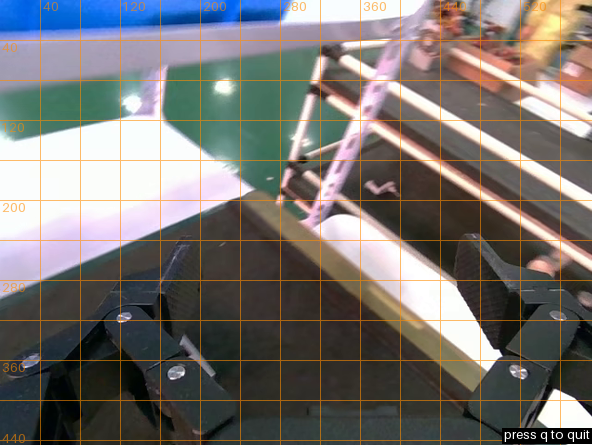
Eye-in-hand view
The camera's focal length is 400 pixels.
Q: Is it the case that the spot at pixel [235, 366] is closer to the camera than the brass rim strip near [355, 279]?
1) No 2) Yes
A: 2) Yes
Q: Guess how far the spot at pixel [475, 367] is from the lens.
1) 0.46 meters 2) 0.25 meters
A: 1) 0.46 meters
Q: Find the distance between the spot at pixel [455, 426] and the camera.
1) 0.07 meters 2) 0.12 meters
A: 1) 0.07 meters
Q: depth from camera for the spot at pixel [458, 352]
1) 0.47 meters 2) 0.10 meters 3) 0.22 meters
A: 1) 0.47 meters
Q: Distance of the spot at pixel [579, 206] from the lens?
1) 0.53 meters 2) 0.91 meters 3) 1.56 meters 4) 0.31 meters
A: 2) 0.91 meters
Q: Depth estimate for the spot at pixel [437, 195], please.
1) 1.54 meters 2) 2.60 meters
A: 1) 1.54 meters
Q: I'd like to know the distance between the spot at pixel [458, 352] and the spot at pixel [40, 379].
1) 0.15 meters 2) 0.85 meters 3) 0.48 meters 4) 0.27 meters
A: 3) 0.48 meters
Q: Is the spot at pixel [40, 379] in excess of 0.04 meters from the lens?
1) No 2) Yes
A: 2) Yes
